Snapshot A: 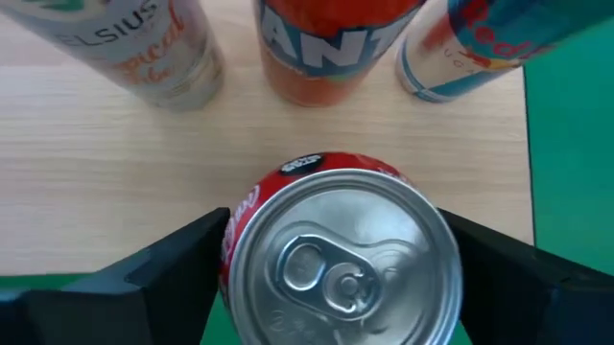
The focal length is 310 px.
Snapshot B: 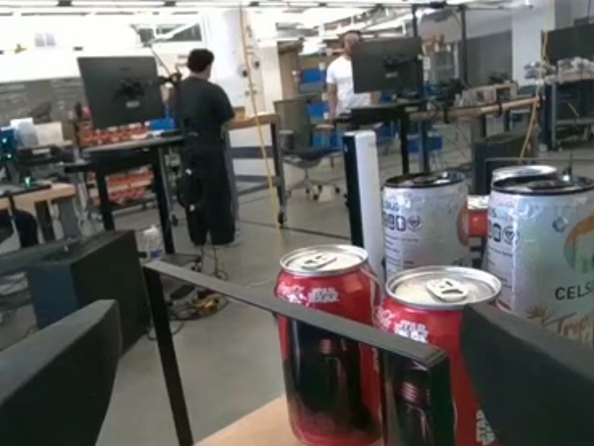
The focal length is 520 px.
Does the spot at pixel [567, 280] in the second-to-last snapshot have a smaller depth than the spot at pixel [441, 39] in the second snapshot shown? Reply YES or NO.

YES

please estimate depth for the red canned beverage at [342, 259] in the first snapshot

8.0 centimetres

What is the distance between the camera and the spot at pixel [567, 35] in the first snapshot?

11.0 centimetres

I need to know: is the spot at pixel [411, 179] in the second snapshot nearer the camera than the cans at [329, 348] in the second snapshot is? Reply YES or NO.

NO

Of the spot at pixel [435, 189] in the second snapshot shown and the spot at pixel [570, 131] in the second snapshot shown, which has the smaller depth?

the spot at pixel [435, 189] in the second snapshot shown

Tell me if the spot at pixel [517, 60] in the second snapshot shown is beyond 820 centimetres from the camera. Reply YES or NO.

NO

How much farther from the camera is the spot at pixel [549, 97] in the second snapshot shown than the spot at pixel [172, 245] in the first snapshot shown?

410.6 centimetres

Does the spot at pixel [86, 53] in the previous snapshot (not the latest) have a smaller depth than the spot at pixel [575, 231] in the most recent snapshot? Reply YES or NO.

YES

